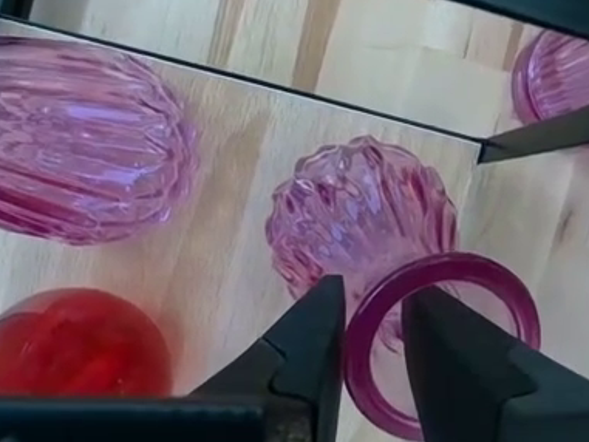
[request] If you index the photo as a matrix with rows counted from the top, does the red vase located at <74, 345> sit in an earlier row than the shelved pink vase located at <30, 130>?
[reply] No
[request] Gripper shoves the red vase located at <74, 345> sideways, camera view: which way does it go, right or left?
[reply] Left
